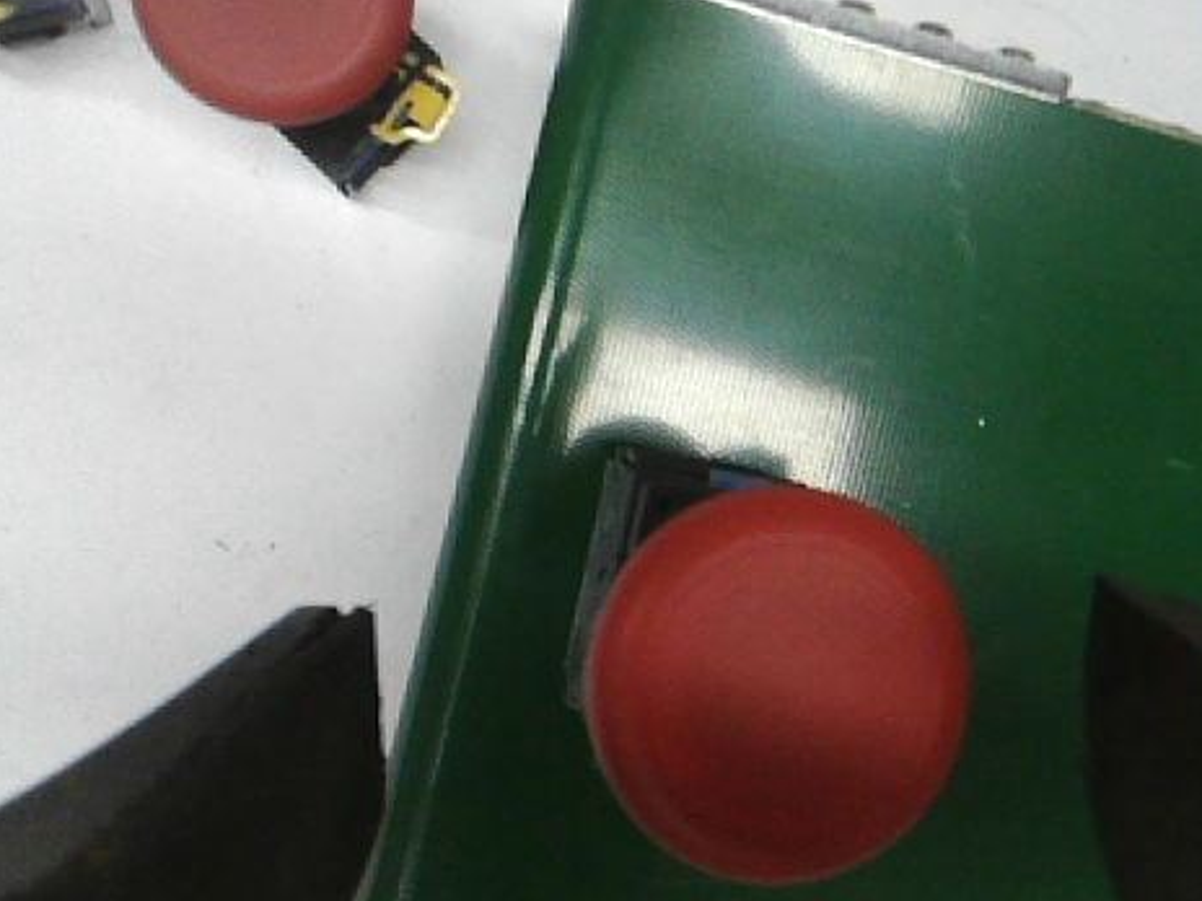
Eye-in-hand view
Input: To pick up the red button near [778, 674], how wide is it across? [cm]
Output: 3.8
Input: Compute the depth of the red button near [778, 674] in camera coordinates. [cm]
Output: 12.4
